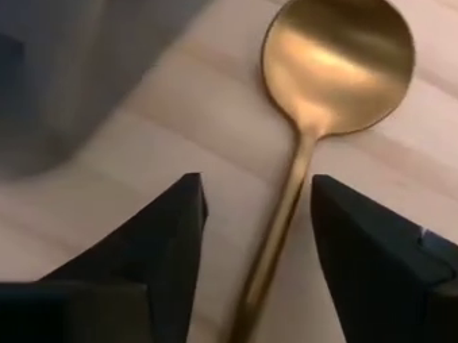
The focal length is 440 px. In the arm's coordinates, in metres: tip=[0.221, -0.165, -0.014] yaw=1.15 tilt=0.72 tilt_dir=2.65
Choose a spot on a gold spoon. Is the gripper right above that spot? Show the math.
Gold spoon: at (338, 50)
Going straight down, the gripper lands at: (253, 201)
Error right in the image ≈ 0.025 m
Error up in the image ≈ 0.044 m
Image right, in the arm's axes = (cos(yaw), sin(yaw)) = (cos(1.15), sin(1.15)) = (0.408, 0.913)
Image up, in the arm's axes = (-sin(yaw), cos(yaw)) = (-0.913, 0.408)
Move = error right × image right + error up × image up = 0.025 × (0.408, 0.913) + 0.044 × (-0.913, 0.408) = (-0.030, 0.041) m
Target = tip + move = (0.221, -0.165) + (-0.030, 0.041) = (0.191, -0.124) m
Length of the move = √((-0.030)² + 0.041²) = 0.051 m
Lined up (within 0.02 m)? 0.051 ≥ 0.02, so no
